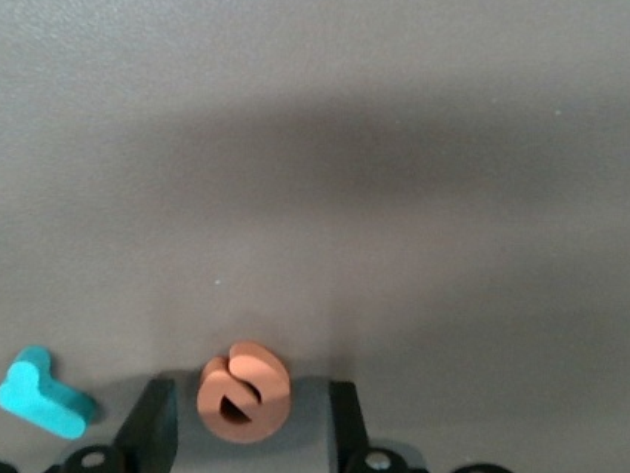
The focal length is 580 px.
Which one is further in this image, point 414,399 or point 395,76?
point 414,399

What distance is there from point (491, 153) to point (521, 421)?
8.1 centimetres

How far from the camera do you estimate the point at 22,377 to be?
0.15 m

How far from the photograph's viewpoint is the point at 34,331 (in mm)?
153

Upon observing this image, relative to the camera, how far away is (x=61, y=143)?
139mm

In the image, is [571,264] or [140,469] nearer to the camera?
[140,469]

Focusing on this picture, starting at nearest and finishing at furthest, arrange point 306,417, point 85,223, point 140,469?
1. point 140,469
2. point 85,223
3. point 306,417

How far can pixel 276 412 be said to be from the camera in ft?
0.51

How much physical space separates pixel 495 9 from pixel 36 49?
0.364 feet

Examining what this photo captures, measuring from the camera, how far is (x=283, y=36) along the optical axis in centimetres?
13.5

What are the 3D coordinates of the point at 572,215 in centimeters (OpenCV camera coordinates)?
(6.8, -0.6, 15.4)

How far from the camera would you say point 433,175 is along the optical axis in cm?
14.8

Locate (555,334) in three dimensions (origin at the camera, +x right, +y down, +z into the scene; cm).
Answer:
(6.7, 2.7, 16.4)

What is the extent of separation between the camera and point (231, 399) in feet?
0.50

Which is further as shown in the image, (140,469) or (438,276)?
(438,276)

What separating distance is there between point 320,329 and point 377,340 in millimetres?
16

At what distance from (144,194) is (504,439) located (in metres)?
0.12

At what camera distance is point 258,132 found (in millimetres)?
141

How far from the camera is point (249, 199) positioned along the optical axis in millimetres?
146

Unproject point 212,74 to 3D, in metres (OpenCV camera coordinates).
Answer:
(-0.025, -0.039, 0.137)

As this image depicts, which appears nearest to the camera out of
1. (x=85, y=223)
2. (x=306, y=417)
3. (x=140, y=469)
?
(x=140, y=469)
